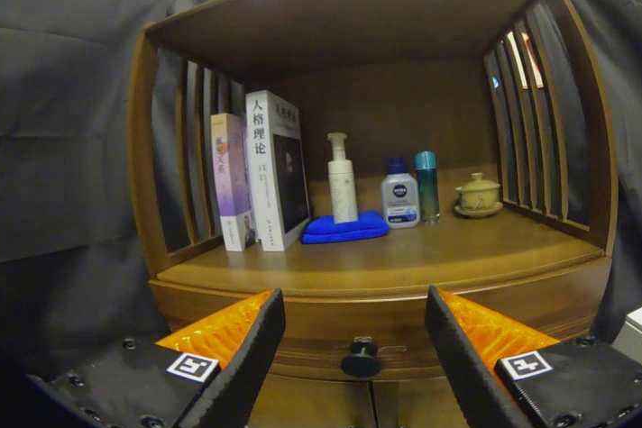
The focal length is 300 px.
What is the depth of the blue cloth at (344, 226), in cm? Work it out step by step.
Actual size ~ 12.8 cm
Endpoints: (304, 232), (385, 222)
Size in the image = sqrt((385 - 304)**2 + (232 - 222)**2) = 82 px
Depth = focal length * actual size / size in the image = 300 * 12.8 / 82 = 46.8 cm
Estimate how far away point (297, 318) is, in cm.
26.3
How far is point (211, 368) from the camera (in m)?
0.06
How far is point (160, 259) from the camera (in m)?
0.31
